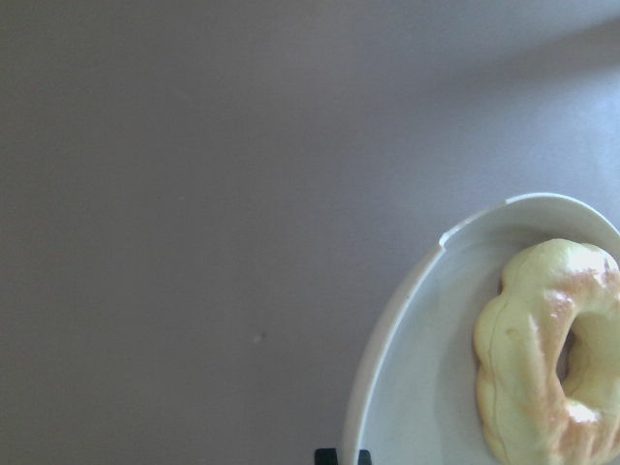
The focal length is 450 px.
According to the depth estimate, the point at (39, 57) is seven inches from the camera.
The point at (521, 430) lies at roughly seven inches from the camera.
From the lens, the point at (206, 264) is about eight inches away.
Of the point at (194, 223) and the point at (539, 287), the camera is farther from the point at (194, 223).
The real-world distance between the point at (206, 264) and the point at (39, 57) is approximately four inches.
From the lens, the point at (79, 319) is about eight inches away.
